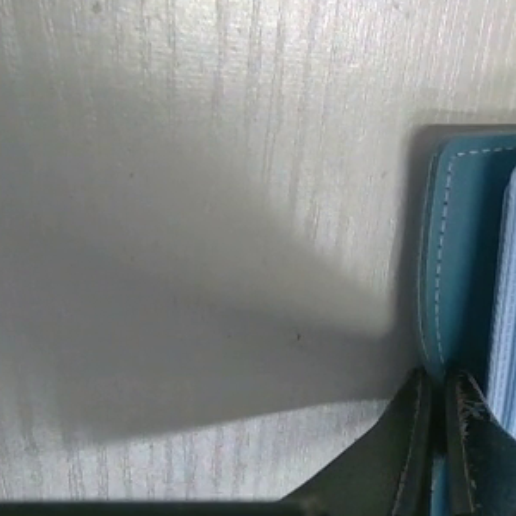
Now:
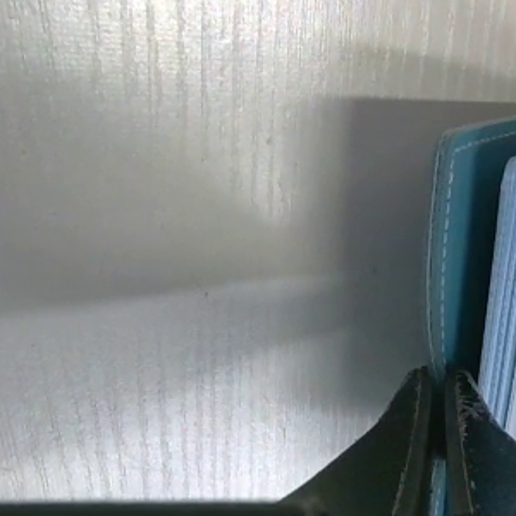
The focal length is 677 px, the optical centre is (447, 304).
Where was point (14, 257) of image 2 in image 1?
[107, 288]
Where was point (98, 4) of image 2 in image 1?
[229, 18]
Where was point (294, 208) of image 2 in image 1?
[400, 248]
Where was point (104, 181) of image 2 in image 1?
[210, 210]
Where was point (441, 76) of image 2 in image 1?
out of view
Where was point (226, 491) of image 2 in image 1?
out of view
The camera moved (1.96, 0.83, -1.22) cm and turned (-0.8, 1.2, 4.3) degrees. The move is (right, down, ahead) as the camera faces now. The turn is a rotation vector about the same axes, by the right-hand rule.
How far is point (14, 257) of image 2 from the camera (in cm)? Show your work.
Match in image 1: (107, 288)
Lens distortion: too large to triangulate
Estimated depth: about 11.5 cm
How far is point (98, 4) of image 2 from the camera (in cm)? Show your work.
Match in image 1: (229, 18)
Lens distortion: small
Corrected for the turn = (229, 18) rotated by (0.8, -1.2, -4.3) degrees = (190, 23)
Shift in x = 190 - 98 = 92 px
Pixels from centre = 190 - 447 = -257 px
Depth = (focal length * move right - pixels from centre * move ahead) / shift = (677 * 1.96 - (-257) * (-1.22)) / 92 = (1326.92 - 313.54) / 92 = 1013.38 / 92 = 11.0 cm
